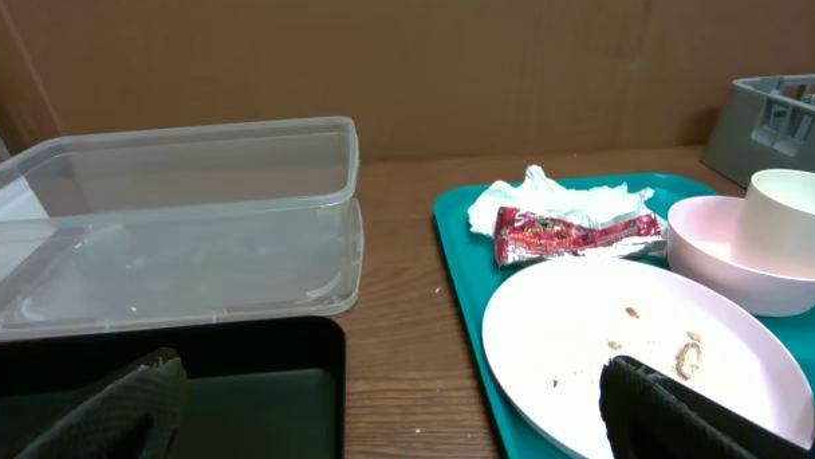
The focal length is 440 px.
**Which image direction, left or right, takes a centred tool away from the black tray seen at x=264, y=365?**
right

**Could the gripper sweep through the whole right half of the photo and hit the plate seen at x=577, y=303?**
yes

